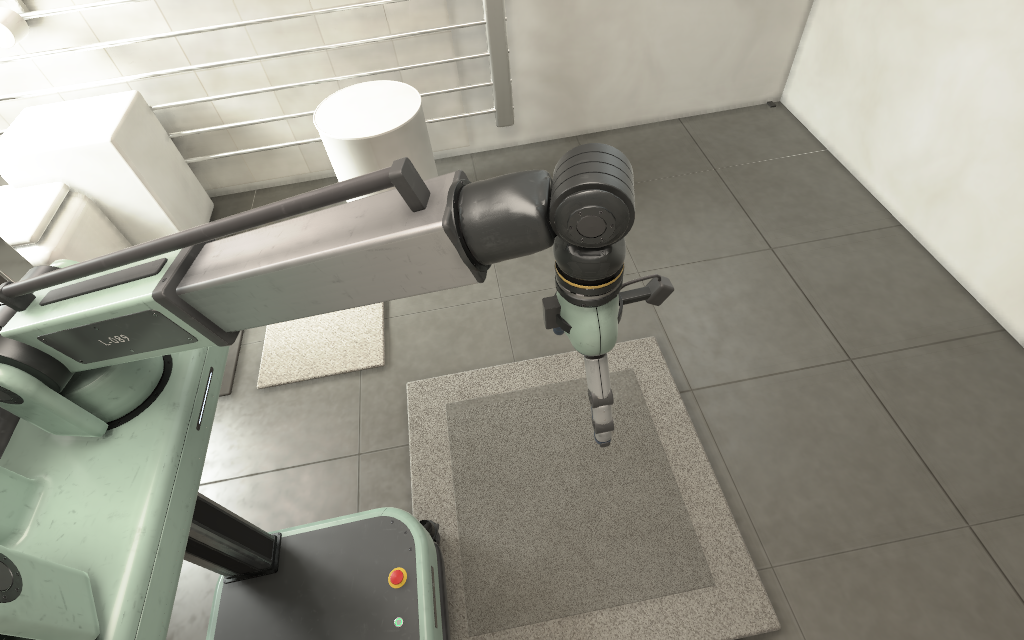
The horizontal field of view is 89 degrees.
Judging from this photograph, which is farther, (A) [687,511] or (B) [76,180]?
(B) [76,180]

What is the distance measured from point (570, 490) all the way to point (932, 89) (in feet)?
6.855

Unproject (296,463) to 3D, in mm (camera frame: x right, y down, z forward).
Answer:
(-752, 501, 1813)

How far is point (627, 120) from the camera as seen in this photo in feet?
9.564

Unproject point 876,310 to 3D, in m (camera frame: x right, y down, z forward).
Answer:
(1.417, -0.037, 2.020)

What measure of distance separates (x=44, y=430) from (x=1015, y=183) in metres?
2.669

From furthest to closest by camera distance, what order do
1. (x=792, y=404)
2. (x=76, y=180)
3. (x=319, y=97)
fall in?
(x=319, y=97), (x=76, y=180), (x=792, y=404)

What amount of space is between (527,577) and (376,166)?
159.7cm

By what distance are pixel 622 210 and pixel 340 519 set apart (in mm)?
1324

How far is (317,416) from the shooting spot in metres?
1.924

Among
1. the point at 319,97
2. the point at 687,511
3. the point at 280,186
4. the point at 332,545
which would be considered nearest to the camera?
the point at 332,545

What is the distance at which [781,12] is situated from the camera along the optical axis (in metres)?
2.596

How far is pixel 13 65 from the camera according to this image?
7.256 feet

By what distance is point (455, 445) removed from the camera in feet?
5.836

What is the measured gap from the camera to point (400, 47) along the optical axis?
241.6 centimetres

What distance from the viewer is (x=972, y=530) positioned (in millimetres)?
1509

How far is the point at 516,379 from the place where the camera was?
1.929 metres

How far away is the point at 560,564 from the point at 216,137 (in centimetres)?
253.1

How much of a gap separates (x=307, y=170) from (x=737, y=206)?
2.219 m

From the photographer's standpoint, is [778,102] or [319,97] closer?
[319,97]

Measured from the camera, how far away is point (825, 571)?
1.473m

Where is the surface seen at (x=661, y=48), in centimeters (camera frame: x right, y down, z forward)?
(75.7, -137.6, 263.3)

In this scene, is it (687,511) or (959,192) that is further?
(959,192)
